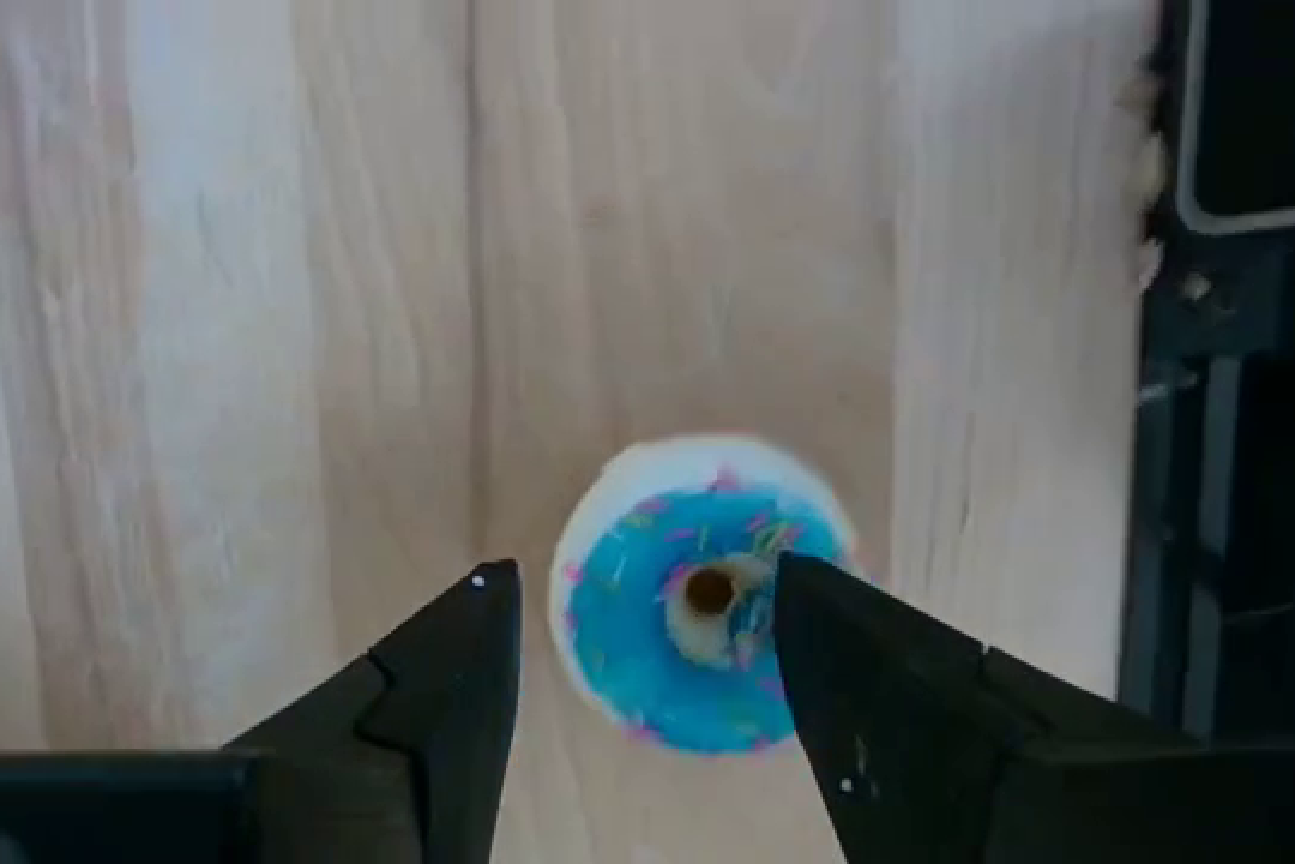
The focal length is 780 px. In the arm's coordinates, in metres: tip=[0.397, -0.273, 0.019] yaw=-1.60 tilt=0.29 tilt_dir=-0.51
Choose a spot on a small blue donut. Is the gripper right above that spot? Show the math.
Small blue donut: pixel (703, 709)
Going straight down, the gripper lands at: (637, 569)
Gap right in the image: about 0.011 m
Gap up in the image: about -0.022 m
Image right, in the arm's axes = (cos(yaw), sin(yaw)) = (cos(-1.60), sin(-1.60)) = (-0.029, -1.000)
Image up, in the arm's axes = (-sin(yaw), cos(yaw)) = (1.000, -0.029)
Move = gap right * image right + gap up * image up = 0.011 * (-0.029, -1.000) + (-0.022) * (1.000, -0.029) = (-0.022, -0.010) m
New position = tip + move = (0.397, -0.273) + (-0.022, -0.010) = (0.375, -0.283) m
Length of the move = sqrt((-0.022)^2 + (-0.010)^2) = 0.024 m
Lined up (within 0.02 m)? 0.024 >= 0.02, so no
